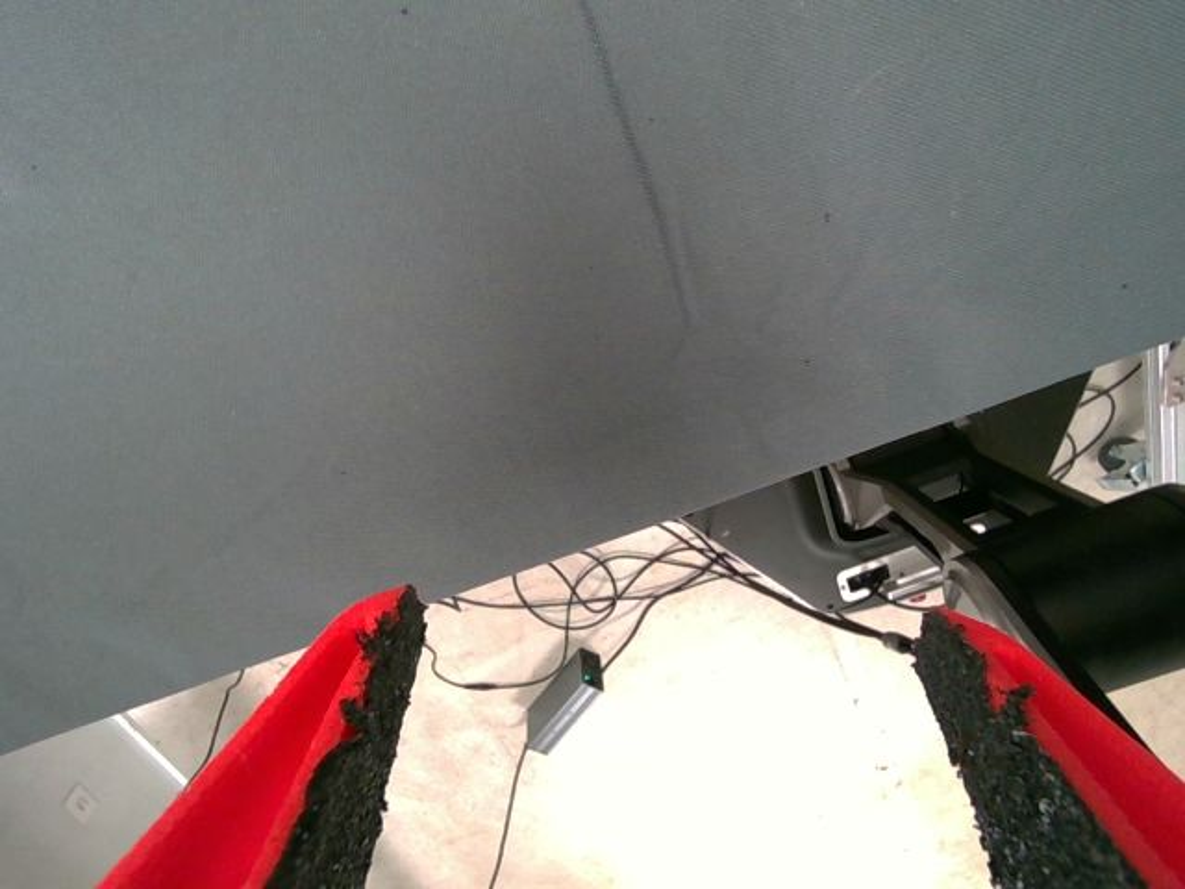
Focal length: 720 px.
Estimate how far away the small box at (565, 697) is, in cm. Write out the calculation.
Real size ≈ 21.0 cm
Edge pixels: (526, 745), (599, 658)
Size in the image = √((599 − 526)² + (745 − 658)²) = 114 px
Distance from the camera = focal length × real size / size in the image = 720 × 21.0 / 114 = 132.6 cm
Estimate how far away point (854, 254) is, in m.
0.220
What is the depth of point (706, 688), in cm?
132.2
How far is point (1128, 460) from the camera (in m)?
1.121
